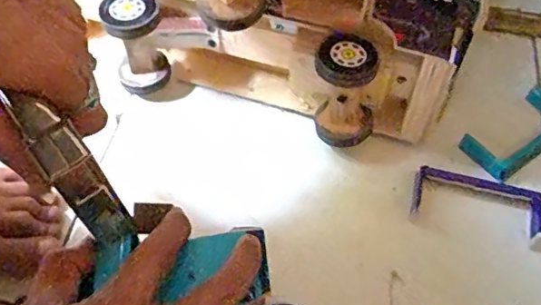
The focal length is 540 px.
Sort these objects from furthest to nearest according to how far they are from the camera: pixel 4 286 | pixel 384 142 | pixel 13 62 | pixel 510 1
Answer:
pixel 510 1 > pixel 384 142 > pixel 4 286 > pixel 13 62

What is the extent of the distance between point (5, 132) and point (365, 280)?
28.5cm

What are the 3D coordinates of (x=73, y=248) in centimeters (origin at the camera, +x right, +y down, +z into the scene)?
(-15.9, 7.7, 43.6)

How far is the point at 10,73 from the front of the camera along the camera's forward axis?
28.9cm

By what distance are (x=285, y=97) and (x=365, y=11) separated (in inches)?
5.20

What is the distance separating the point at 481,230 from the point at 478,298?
0.06 meters

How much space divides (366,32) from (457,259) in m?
0.20

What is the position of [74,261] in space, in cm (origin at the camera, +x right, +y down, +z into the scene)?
(-15.5, 8.7, 42.8)

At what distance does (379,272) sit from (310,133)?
0.15 metres

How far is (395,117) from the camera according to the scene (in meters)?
0.49

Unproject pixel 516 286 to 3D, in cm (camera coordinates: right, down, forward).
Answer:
(19.8, 10.7, 43.4)

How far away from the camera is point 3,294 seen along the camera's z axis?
0.41 metres

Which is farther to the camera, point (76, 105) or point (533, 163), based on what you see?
point (533, 163)

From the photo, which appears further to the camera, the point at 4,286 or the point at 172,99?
the point at 172,99

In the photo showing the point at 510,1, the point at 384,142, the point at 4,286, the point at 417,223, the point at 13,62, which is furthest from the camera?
the point at 510,1

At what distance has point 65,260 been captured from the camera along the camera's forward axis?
0.42 m

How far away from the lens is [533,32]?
0.60 m

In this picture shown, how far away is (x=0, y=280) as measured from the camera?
15.89 inches

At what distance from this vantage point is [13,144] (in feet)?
0.97

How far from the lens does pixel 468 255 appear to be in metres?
0.45

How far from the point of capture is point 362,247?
1.489 ft

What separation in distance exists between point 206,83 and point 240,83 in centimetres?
3.5

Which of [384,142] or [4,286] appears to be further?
[384,142]
